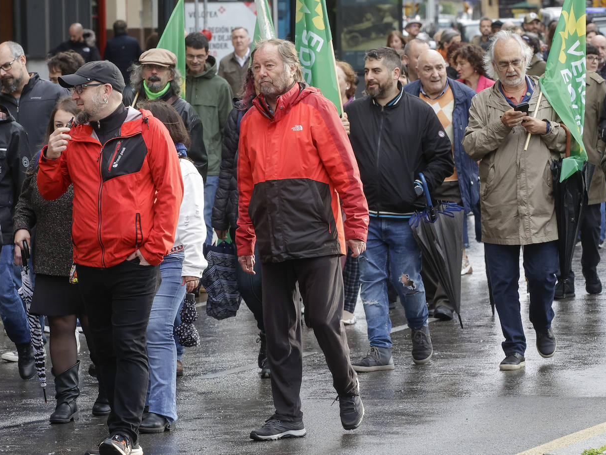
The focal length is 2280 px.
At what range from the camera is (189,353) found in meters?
17.2

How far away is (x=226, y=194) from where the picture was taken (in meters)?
15.0

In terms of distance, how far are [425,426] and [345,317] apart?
6.76m

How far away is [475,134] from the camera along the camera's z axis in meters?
14.9

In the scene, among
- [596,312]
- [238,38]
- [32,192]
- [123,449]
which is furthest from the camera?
[238,38]

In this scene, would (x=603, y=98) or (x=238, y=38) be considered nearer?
(x=603, y=98)

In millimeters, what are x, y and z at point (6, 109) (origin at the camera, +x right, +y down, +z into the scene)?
(-2123, -844, 16347)

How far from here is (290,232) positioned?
38.8ft

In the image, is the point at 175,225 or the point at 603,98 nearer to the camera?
the point at 175,225

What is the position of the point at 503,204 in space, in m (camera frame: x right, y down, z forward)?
(1.32, -0.15, 15.04)

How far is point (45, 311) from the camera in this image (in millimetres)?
13229

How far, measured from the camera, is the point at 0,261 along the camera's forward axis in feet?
52.9

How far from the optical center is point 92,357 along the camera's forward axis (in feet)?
39.6

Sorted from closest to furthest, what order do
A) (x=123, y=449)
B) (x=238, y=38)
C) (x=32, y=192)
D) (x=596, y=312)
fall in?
(x=123, y=449) < (x=32, y=192) < (x=596, y=312) < (x=238, y=38)

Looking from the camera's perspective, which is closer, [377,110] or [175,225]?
[175,225]

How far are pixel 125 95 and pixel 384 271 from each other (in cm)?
283

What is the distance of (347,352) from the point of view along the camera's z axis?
12218mm

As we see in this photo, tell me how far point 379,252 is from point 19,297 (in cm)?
260

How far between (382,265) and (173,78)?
242cm

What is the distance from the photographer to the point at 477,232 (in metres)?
26.2

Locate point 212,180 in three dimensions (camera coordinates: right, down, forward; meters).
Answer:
(-0.87, -0.45, 22.10)

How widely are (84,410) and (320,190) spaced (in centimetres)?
261

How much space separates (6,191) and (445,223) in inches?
122
